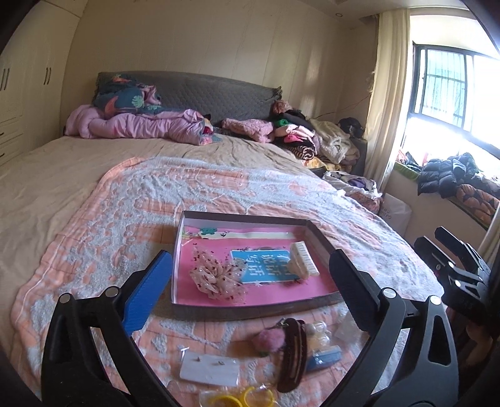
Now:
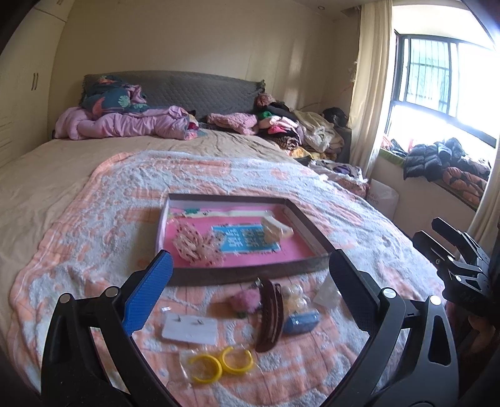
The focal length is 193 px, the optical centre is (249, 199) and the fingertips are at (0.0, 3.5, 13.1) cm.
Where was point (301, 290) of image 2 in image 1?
[325, 326]
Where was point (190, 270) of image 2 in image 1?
[210, 307]
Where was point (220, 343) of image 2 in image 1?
[241, 383]
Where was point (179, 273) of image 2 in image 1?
[198, 311]
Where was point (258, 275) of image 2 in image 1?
[282, 312]
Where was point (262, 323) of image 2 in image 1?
[284, 360]
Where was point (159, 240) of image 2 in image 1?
[174, 267]
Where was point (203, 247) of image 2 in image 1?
[223, 279]
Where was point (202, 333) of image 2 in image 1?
[222, 374]
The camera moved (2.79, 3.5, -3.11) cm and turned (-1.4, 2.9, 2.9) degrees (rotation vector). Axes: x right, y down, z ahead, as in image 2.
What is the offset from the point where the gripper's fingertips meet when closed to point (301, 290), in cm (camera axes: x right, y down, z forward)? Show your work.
Same point in image 1: (325, 326)
Lens distortion: too large to triangulate
Depth: about 27.4 cm
Right of the camera: about 8.3 cm
Down from the camera: about 14.4 cm
From the fingertips = (right, down, depth) - fingertips = (8.3, 14.4, 27.4) - (0.0, 3.5, 13.1) = (8.3, 10.9, 14.3) cm
Would closing now pinch that exact spot? no
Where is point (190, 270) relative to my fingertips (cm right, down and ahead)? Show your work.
Same point in image 1: (210, 307)
Lens distortion: too large to triangulate
Depth: about 23.0 cm
Right of the camera: about -7.6 cm
Down from the camera: about 9.2 cm
From the fingertips = (right, down, depth) - fingertips = (-7.6, 9.2, 23.0) - (0.0, 3.5, 13.1) = (-7.6, 5.7, 9.9) cm
Would closing now pinch that exact spot? no
